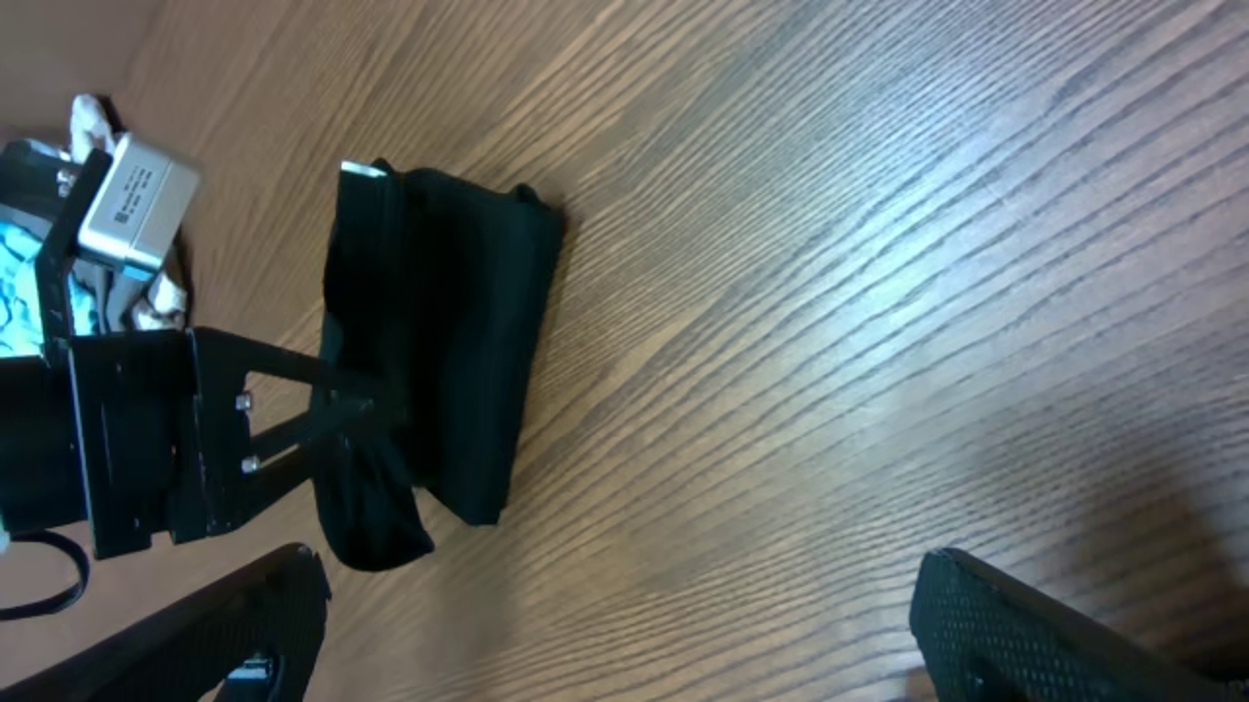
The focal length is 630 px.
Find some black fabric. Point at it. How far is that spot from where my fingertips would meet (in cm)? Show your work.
Where the fingertips would meet: pixel (617, 580), depth ≈ 9.5 cm
Black fabric: pixel (443, 246), depth ≈ 38.1 cm
Ahead = object depth - fingertip depth = 38.1 - 9.5 = 28.6 cm
Right of the fingertips ≈ -10.5 cm
Down from the fingertips ≈ -9.6 cm
Straight-line distance = √(ahead² + right² + down²) = √(28.6² + (-10.5)² + (-9.6)²) = 31.9 cm
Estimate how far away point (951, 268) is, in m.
0.253
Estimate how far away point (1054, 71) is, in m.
0.231
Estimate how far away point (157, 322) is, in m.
0.573
